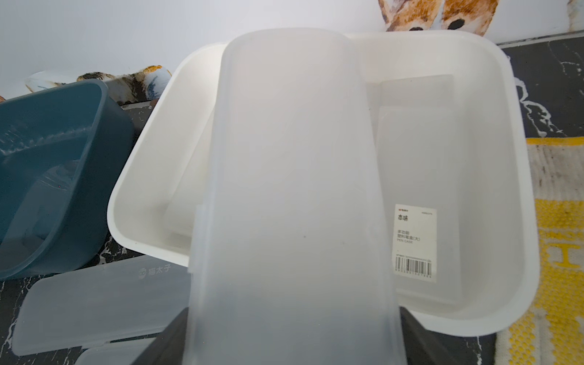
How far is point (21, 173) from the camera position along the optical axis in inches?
16.22

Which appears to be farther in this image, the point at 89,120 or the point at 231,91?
the point at 89,120

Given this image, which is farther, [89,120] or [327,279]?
[89,120]

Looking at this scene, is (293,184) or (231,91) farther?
(231,91)

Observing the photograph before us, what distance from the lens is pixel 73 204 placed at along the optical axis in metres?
0.261

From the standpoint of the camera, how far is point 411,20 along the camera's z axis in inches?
12.00

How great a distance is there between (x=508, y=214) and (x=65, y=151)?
57.7 cm

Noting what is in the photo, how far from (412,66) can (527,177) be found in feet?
0.483

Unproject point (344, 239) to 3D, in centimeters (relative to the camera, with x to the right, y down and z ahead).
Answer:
(1.8, 1.8, 8.5)

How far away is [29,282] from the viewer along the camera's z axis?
321mm

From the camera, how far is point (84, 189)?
27.3 centimetres

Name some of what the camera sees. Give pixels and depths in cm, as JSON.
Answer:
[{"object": "frosted translucent case", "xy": [290, 185], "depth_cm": 9.3}, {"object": "white box", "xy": [518, 224], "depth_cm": 16.3}]

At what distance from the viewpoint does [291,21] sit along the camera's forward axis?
321 mm

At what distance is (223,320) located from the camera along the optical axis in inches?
3.02

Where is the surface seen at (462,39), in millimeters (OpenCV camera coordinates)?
(156, -122, 221)

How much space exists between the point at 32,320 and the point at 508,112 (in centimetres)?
50.7

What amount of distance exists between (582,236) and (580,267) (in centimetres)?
2.4

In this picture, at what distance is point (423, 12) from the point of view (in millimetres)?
297
